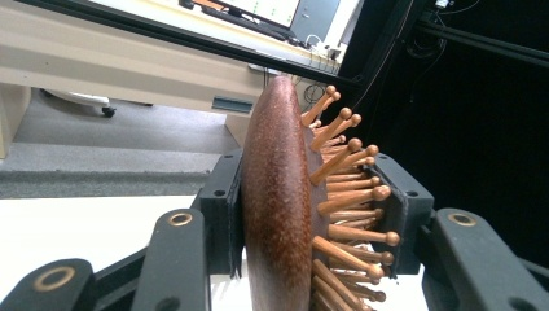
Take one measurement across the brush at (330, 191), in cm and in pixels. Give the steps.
Physical size ≈ 4.3 cm
Edges: (242, 198), (389, 188)
Size in the image = √((389 − 242)² + (198 − 188)²) = 147 px
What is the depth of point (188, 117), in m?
1.97
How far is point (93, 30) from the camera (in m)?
1.00
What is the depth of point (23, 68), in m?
0.99
